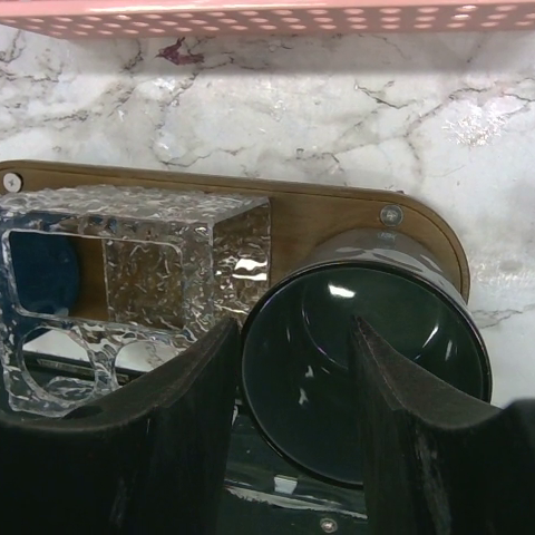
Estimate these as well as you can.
Question: The pink basket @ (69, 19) is on the left or the right of the end effector? Reply in plain English.
Answer: Relative to my fingers, the pink basket is on my left.

Question: How far ahead of your fingertips is the pink basket, counting only the way the gripper faces, in millimeters? Reply in plain English.
Answer: To be level with the pink basket, the gripper must still advance 129 millimetres.

